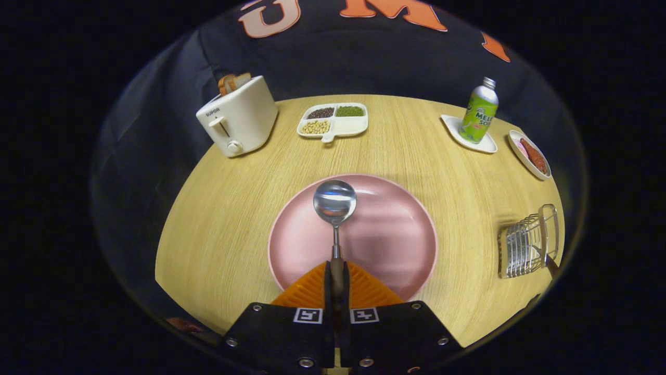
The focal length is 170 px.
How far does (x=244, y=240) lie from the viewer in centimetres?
22.7

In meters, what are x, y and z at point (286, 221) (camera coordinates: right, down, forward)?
(-0.066, 0.039, 0.211)

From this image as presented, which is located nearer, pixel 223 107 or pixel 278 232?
pixel 278 232

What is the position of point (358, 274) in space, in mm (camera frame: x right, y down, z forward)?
(16, 70, 116)

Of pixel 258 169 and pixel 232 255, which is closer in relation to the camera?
pixel 232 255

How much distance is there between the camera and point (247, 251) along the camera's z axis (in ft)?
0.707

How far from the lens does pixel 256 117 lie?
299 mm

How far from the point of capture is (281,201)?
261mm

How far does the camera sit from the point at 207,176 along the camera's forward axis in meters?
0.334

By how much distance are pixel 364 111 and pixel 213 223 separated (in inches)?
16.97

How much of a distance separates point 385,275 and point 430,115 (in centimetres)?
43.6

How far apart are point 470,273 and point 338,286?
194mm

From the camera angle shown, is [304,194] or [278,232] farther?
[304,194]

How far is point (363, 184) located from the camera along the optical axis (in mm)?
236

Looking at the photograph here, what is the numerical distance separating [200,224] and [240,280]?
6.50 inches

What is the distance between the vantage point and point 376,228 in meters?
0.209

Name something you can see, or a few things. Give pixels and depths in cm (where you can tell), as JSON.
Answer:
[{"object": "wire cutlery holder", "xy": [526, 242]}, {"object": "pink plate", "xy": [395, 245], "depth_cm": 19.2}]

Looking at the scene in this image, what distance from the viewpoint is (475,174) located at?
0.780 ft
